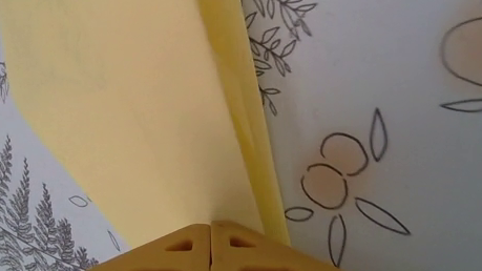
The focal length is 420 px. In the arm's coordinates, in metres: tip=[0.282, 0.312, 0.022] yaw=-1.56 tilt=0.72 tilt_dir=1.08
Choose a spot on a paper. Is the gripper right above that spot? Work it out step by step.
Paper: at (176, 168)
Going straight down, the gripper lands at: (226, 234)
Offset right in the picture ~ -0.014 m
Offset up in the picture ~ 0.014 m
Picture right, in the arm's axes = (cos(yaw), sin(yaw)) = (cos(-1.56), sin(-1.56)) = (0.011, -1.000)
Picture up, in the arm's axes = (-sin(yaw), cos(yaw)) = (1.000, 0.011)
Move = offset right * picture right + offset up * picture up = -0.014 * (0.011, -1.000) + 0.014 * (1.000, 0.011) = (0.014, 0.014) m
New position = tip + move = (0.282, 0.312) + (0.014, 0.014) = (0.296, 0.326) m
Length of the move = sqrt(0.014**2 + 0.014**2) = 0.01980 m
Lined up (within 0.02 m)? 0.01980 < 0.02, so yes
